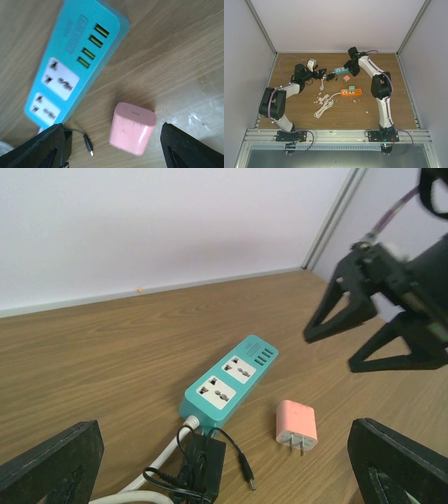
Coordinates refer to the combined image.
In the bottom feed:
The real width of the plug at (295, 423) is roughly 43 mm.
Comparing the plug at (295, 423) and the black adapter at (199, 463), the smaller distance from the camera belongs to the black adapter.
